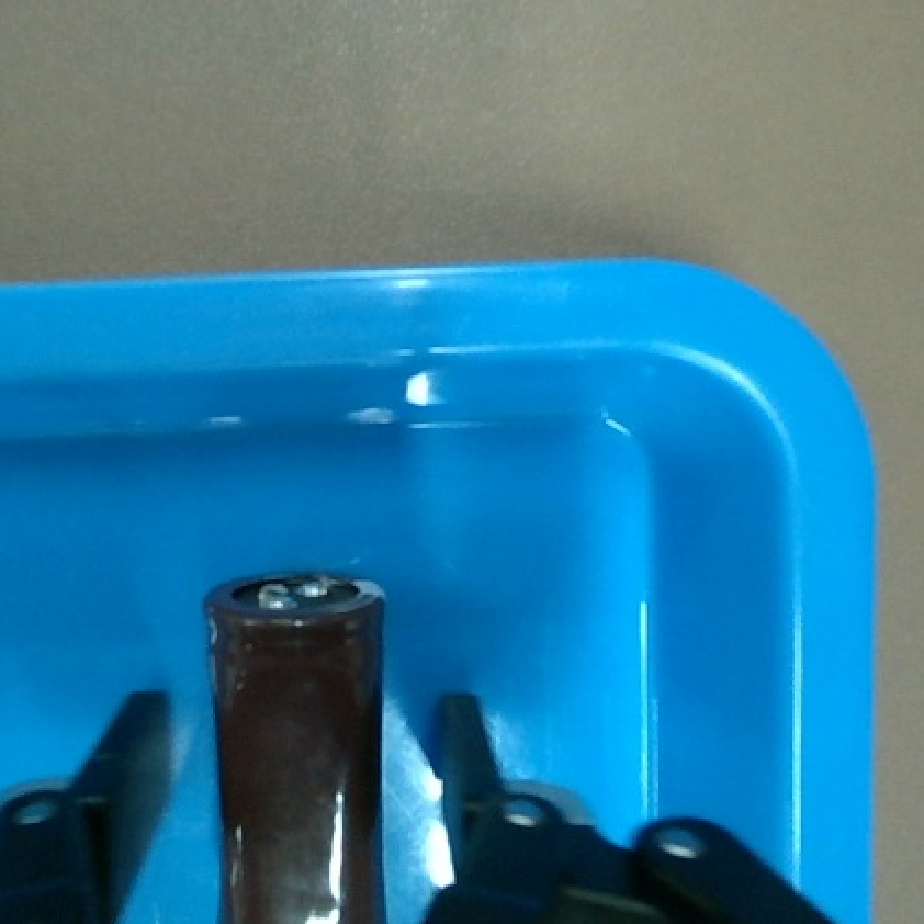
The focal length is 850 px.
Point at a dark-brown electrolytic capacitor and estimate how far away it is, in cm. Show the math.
Location: (295, 756)
Opposite edges: (218, 768), (380, 768)
Size in the image = 380 - 218 = 162 px
Actual size: about 2.5 cm
Distance from the camera = focal length * actual size / size in the image = 850 * 2.5 / 162 = 13.1 cm
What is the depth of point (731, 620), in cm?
13.9
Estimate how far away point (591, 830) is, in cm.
12.1
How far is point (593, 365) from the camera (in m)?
0.13
